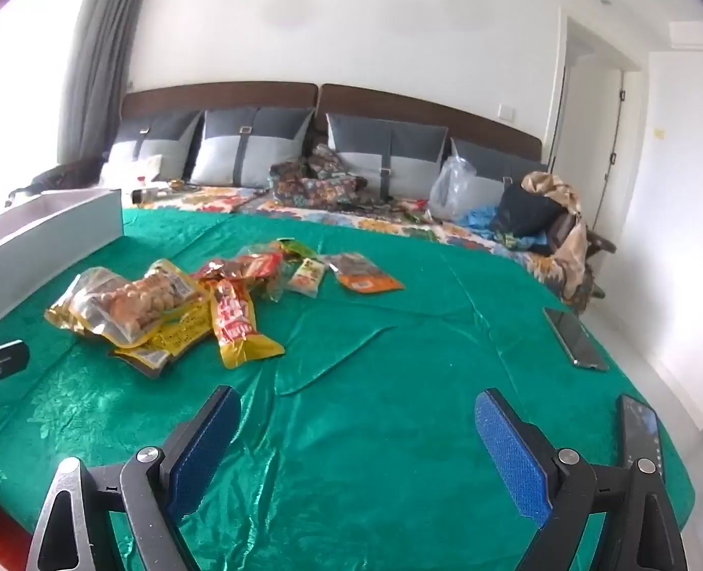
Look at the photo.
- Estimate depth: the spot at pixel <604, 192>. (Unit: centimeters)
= 170.1
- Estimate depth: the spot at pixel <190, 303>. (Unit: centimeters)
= 29.6
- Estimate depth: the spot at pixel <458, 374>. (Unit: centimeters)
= 29.2
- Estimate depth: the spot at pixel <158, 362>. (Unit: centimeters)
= 21.6
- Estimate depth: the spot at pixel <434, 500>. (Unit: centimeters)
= 16.6
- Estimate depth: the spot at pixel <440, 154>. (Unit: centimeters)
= 132.8
